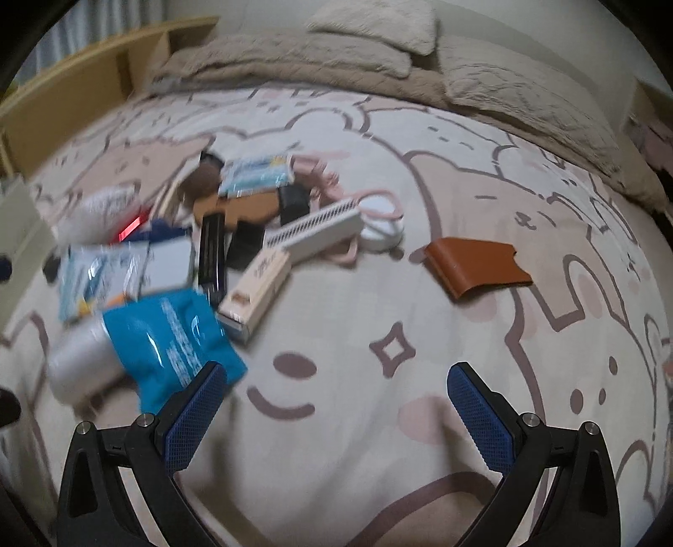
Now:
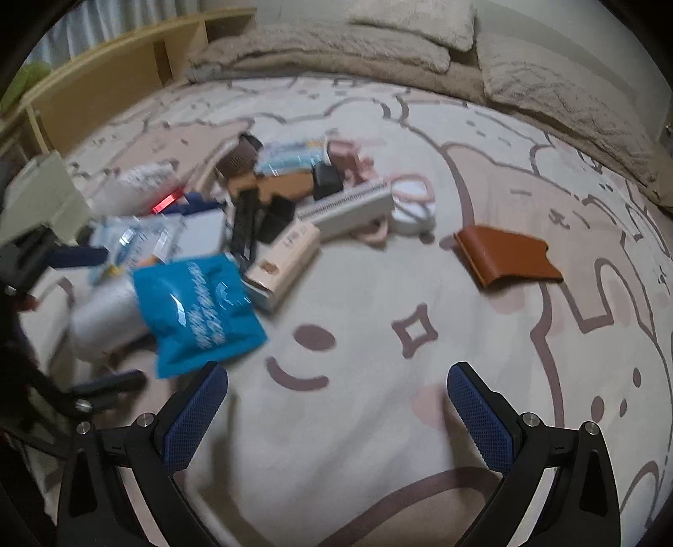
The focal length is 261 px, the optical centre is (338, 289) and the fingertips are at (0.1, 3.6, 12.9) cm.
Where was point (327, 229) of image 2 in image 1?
[297, 252]
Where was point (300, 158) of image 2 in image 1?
[264, 177]
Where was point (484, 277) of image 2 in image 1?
[456, 289]
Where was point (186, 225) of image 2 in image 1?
[153, 255]
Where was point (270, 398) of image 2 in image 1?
[259, 426]
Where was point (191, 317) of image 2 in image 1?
[169, 355]
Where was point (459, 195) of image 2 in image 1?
[425, 206]
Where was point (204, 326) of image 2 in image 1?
[183, 363]
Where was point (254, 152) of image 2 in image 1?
[217, 172]
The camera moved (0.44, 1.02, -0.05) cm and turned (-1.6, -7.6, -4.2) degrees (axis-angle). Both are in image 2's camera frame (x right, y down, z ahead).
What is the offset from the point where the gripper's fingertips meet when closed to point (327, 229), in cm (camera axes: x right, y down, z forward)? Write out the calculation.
Match in image 1: (297, 252)
Lens distortion: too large to triangulate
Estimated depth ≈ 17.2 cm
Right of the camera = (x - centre x) * depth / focal length = (327 - 338) * 17.2 / 261 = -0.7 cm
Down from the camera = (y - centre y) * depth / focal length = (229 - 289) * 17.2 / 261 = -4.0 cm
Offset = (right, down, depth) - fingertips = (-0.7, -4.0, 17.2) - (0.1, 3.6, 12.9) = (-0.8, -7.6, 4.3) cm
Between the fingers? no
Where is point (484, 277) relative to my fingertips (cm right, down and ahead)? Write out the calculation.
Match in image 1: (456, 289)
Lens distortion: too large to triangulate
Estimated depth ≈ 15.4 cm
Right of the camera ≈ 9.7 cm
Down from the camera ≈ -0.8 cm
Offset = (right, down, depth) - fingertips = (9.7, -0.8, 15.4) - (0.1, 3.6, 12.9) = (9.6, -4.4, 2.5) cm
Between the fingers? no
